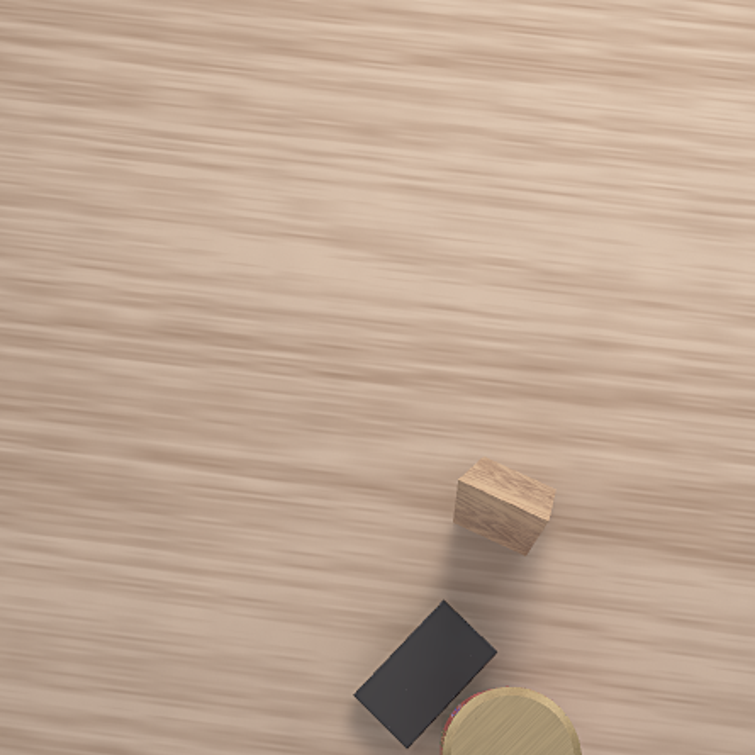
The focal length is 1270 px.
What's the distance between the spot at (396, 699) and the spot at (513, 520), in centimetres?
13.5

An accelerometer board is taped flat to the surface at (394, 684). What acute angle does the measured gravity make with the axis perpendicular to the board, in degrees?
0

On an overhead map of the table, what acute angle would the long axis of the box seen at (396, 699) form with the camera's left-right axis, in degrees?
46

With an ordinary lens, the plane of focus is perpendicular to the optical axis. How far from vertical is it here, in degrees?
75

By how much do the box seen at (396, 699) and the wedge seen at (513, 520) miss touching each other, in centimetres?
4.4

